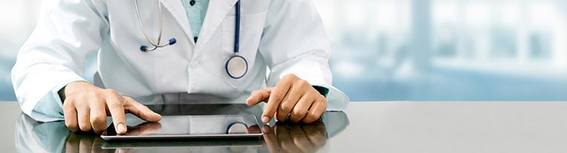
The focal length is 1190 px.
Prompt: Measure the tablet for me, longest side. Tell me briefly.
Response: Around 0.23 metres long.

Prompt: How far away from the viewer does the tablet sit? Tell me briefly.
Response: Around 1.74 metres.

